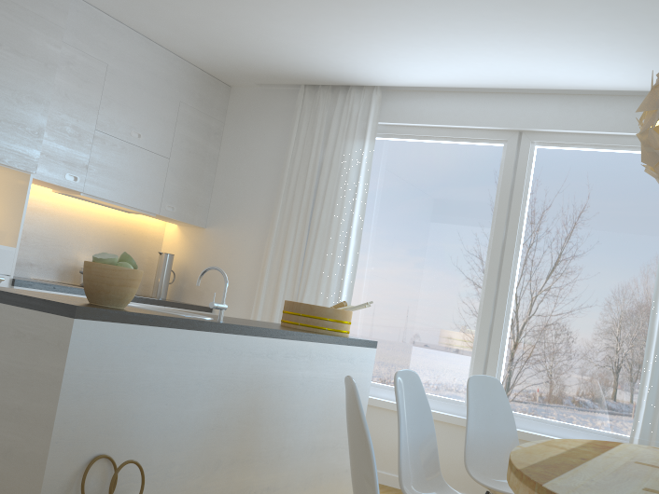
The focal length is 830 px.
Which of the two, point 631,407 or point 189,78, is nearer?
point 631,407

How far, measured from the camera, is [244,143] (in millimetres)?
6406

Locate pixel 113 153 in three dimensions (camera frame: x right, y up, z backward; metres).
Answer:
(-1.43, 0.62, -5.41)

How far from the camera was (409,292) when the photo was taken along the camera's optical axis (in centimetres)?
575

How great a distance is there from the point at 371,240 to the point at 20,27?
2.76 meters

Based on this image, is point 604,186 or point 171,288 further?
point 171,288

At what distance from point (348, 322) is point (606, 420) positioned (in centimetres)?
182

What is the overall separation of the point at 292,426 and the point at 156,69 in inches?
118

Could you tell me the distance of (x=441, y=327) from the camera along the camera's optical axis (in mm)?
5615

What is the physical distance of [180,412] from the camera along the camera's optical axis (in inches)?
118

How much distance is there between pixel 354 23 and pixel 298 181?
1624 mm

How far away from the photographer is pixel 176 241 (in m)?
6.55

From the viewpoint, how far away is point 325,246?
588cm

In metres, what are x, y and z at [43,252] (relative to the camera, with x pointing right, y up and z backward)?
(-1.92, -0.03, -5.47)

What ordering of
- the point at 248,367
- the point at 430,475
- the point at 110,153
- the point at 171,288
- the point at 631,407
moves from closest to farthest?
the point at 430,475, the point at 248,367, the point at 631,407, the point at 110,153, the point at 171,288

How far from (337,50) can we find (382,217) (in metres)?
1.29

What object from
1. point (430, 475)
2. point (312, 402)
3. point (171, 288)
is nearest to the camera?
point (430, 475)

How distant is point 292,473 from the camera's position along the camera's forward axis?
385 cm

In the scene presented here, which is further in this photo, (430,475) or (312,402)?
(312,402)

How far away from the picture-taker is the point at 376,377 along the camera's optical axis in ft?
18.9

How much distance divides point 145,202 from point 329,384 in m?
2.32

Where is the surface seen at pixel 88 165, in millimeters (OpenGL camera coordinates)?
(-1544, 523, -5212)

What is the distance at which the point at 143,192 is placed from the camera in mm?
5728
